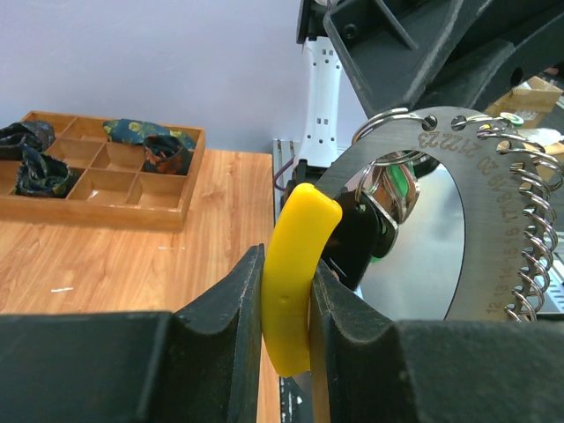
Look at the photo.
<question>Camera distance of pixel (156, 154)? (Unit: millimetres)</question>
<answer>586 mm.</answer>
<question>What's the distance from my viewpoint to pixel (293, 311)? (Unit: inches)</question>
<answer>4.3 in.</answer>
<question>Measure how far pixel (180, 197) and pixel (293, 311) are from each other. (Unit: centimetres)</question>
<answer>55.2 cm.</answer>
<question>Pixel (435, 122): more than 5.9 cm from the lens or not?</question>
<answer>Yes.</answer>
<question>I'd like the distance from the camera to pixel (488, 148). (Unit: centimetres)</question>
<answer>9.1 cm.</answer>
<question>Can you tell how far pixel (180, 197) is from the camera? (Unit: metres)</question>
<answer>0.622 m.</answer>
